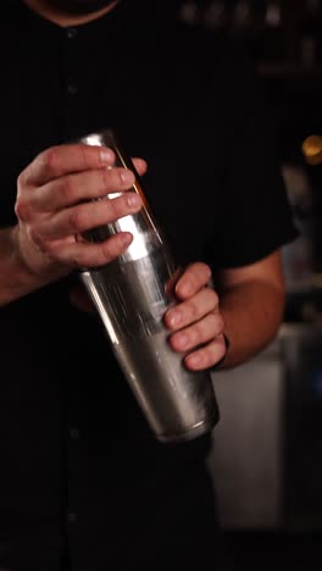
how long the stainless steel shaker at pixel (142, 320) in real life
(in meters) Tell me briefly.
Roughly 0.3 m at its longest.

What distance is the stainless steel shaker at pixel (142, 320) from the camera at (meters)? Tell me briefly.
About 1.2 m.

